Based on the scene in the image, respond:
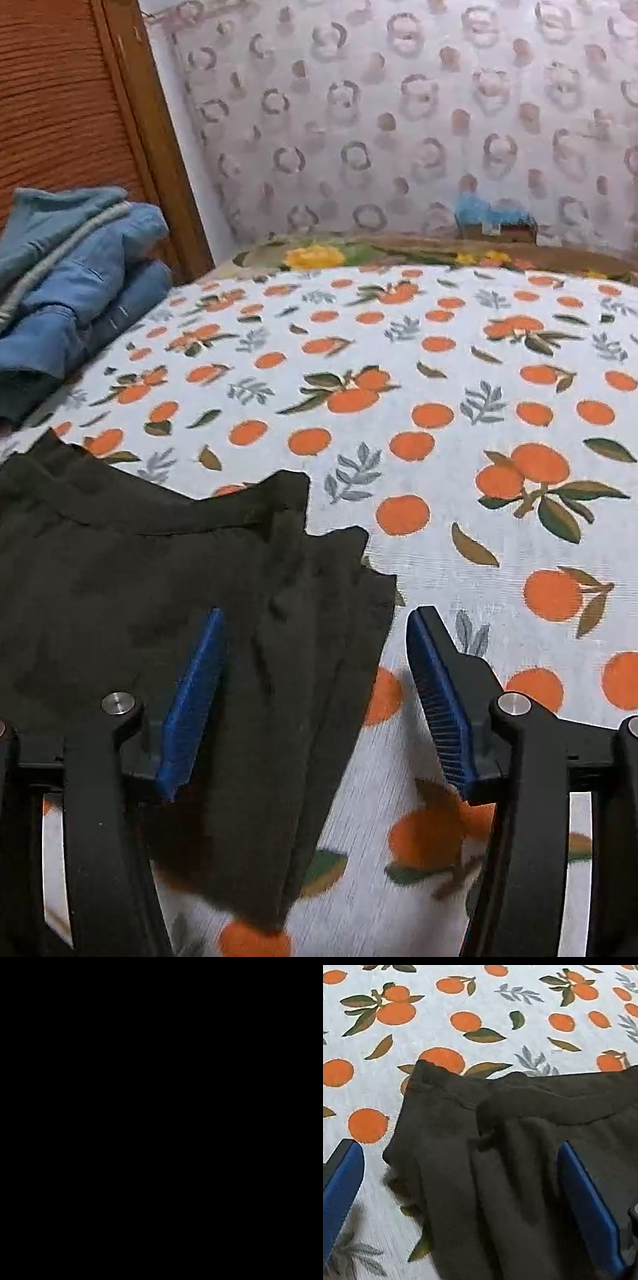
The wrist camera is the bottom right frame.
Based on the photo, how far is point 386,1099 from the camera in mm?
168

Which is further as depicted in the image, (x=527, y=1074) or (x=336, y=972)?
(x=336, y=972)

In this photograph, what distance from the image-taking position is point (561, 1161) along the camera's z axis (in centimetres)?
11.1

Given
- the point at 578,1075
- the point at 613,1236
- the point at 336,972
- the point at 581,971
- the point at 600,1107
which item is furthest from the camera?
the point at 581,971

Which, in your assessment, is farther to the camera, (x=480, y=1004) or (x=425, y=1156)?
(x=480, y=1004)

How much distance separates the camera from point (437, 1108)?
0.145 meters

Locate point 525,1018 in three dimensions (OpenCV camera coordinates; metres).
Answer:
(0.033, -0.072, 0.219)

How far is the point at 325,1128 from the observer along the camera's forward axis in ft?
0.500

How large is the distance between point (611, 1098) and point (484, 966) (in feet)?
0.537

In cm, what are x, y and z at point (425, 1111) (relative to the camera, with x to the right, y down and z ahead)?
(-2.5, -0.5, 14.3)

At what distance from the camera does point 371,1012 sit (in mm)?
200

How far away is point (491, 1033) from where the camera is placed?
20.8 cm

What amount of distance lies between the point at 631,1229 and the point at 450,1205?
7.3 cm

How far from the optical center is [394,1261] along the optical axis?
128 mm

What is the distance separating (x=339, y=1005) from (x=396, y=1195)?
0.458 ft

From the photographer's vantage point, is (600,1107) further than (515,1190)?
Yes

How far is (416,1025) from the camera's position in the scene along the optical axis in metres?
0.201

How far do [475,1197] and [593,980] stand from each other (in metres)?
0.227

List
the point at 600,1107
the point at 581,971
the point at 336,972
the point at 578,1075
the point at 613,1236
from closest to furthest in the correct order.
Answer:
1. the point at 613,1236
2. the point at 600,1107
3. the point at 578,1075
4. the point at 336,972
5. the point at 581,971

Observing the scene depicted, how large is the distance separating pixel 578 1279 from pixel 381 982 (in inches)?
8.90

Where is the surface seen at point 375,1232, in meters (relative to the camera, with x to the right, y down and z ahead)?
(-0.045, 0.050, 0.132)

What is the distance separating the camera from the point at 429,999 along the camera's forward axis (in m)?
0.216

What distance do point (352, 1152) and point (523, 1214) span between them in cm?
6.6
